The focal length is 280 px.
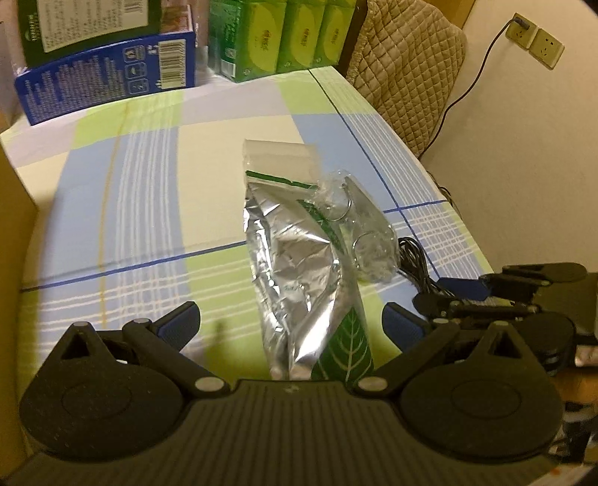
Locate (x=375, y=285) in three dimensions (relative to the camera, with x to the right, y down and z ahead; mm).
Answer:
(72, 41, 231)

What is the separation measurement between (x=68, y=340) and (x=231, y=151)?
0.828 ft

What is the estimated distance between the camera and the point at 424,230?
0.911 ft

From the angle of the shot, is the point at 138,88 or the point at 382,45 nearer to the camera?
the point at 138,88

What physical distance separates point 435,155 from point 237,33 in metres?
0.759

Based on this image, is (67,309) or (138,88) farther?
(138,88)

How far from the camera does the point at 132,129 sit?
0.277 meters

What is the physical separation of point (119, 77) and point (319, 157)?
0.293 meters

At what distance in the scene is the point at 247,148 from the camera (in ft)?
0.800

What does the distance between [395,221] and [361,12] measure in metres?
0.465

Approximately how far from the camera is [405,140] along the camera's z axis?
779mm

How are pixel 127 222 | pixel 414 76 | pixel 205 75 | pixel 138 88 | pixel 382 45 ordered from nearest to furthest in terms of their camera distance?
pixel 127 222, pixel 138 88, pixel 205 75, pixel 382 45, pixel 414 76

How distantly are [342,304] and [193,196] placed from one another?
6.45 inches

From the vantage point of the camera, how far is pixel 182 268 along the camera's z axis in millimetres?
207

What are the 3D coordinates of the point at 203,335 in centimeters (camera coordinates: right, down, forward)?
(-6.3, 7.0, 18.3)

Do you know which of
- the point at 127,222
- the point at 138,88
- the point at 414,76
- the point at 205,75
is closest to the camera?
the point at 127,222

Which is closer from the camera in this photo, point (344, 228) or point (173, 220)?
point (344, 228)

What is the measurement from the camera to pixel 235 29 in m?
0.300

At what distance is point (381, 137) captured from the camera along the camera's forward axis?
0.356 metres

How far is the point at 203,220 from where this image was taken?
0.766 ft

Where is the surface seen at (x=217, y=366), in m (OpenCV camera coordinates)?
(-0.051, 0.090, 0.173)

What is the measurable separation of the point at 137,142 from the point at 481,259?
420 mm

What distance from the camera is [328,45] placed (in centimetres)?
42.2
